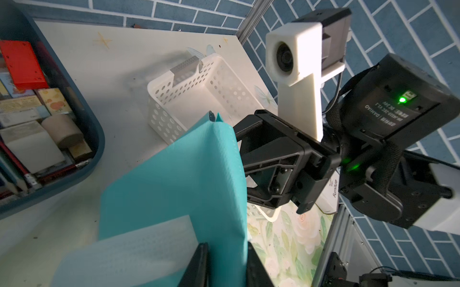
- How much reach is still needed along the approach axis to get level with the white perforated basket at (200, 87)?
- Estimated 376 mm.
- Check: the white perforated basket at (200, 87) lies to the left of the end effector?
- yes
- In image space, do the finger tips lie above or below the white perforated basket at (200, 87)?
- In the picture, the finger tips are below the white perforated basket at (200, 87).
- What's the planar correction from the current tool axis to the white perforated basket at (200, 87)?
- It's 63 mm to the left and 45 mm up.
